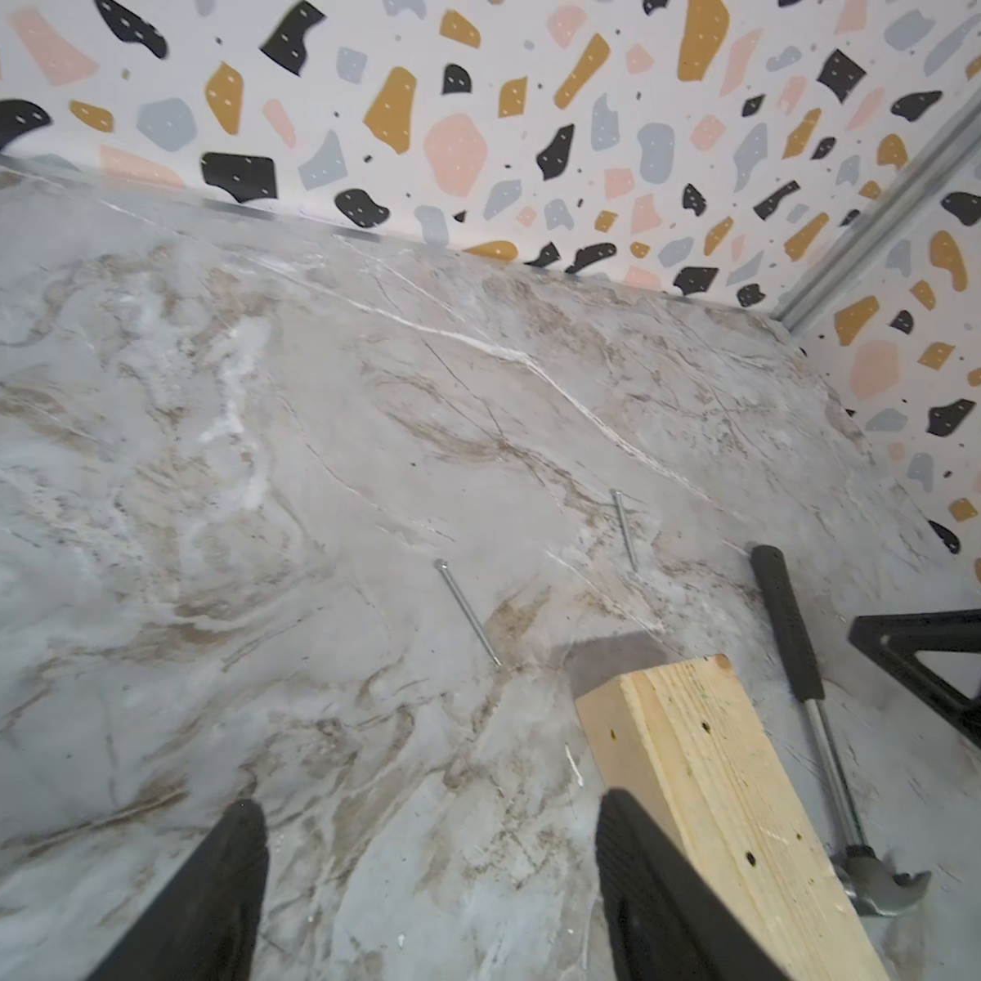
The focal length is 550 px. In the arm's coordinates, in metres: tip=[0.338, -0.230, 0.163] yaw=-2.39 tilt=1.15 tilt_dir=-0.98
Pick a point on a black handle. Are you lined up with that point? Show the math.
Black handle: pixel (797, 656)
Where the gripper would land if it went straight down: (291, 898)
Offset right in the image ≈ 0.306 m
Offset up in the image ≈ 0.130 m
Image right, in the arm's axes = (cos(yaw), sin(yaw)) = (cos(-2.39), sin(-2.39)) = (-0.731, -0.683)
Image up, in the arm's axes = (-sin(yaw), cos(yaw)) = (0.683, -0.731)
Move = offset right · image right + offset up · image up = 0.306 · (-0.731, -0.683) + 0.130 · (0.683, -0.731) = (-0.135, -0.304) m
New position = tip + move = (0.338, -0.230) + (-0.135, -0.304) = (0.203, -0.534) m
Distance to move = √((-0.135)² + (-0.304)²) = 0.333 m
Lined up (within 0.02 m)? 0.333 ≥ 0.02, so no
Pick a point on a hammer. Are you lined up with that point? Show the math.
Hammer: pixel (879, 890)
Where the gripper would land if it went straight down: (291, 898)
Offset right in the image ≈ 0.307 m
Offset up in the image ≈ 0.010 m
Image right, in the arm's axes = (cos(yaw), sin(yaw)) = (cos(-2.39), sin(-2.39)) = (-0.731, -0.683)
Image up, in the arm's axes = (-sin(yaw), cos(yaw)) = (0.683, -0.731)
Move = offset right · image right + offset up · image up = 0.307 · (-0.731, -0.683) + 0.010 · (0.683, -0.731) = (-0.218, -0.217) m
New position = tip + move = (0.338, -0.230) + (-0.218, -0.217) = (0.120, -0.447) m
Distance to move = √((-0.218)² + (-0.217)²) = 0.308 m
Lined up (within 0.02 m)? 0.308 ≥ 0.02, so no
